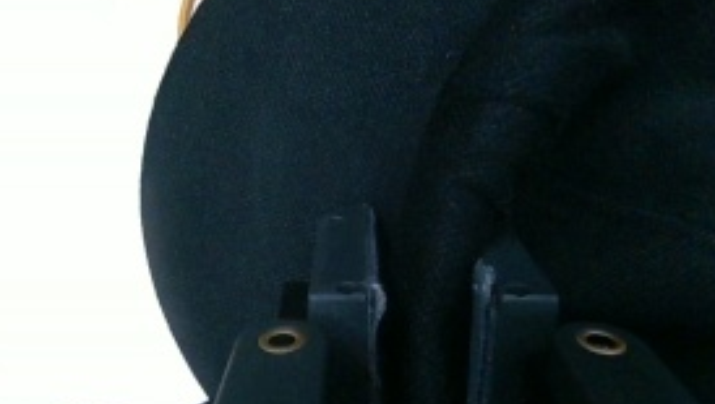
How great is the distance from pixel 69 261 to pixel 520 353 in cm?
31.7

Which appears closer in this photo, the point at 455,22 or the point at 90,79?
the point at 455,22

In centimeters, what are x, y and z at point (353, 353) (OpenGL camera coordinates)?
(-0.1, -2.2, -8.0)

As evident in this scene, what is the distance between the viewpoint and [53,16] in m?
0.359

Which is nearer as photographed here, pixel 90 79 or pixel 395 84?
pixel 395 84

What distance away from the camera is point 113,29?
14.15 inches

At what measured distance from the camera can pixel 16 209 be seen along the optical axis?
333mm

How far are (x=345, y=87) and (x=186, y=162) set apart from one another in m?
0.047

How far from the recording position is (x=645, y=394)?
0.062 meters

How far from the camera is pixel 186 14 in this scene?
1.191ft

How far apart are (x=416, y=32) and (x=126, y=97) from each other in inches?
10.47

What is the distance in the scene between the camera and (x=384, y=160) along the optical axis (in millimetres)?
138

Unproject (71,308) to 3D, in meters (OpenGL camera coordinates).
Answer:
(-0.166, -0.062, -0.323)

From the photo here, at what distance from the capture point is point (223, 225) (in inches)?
5.88

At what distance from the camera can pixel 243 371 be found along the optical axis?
0.067 meters

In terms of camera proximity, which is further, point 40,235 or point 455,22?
point 40,235

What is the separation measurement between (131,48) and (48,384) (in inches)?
8.17

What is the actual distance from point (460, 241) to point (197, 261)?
0.087 meters

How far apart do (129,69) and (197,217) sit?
243mm

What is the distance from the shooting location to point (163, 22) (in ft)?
1.191

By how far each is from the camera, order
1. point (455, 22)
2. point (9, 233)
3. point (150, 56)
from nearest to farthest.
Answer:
point (455, 22), point (9, 233), point (150, 56)

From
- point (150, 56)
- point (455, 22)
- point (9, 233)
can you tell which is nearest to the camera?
point (455, 22)

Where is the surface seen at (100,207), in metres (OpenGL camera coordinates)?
(-0.153, -0.003, -0.336)
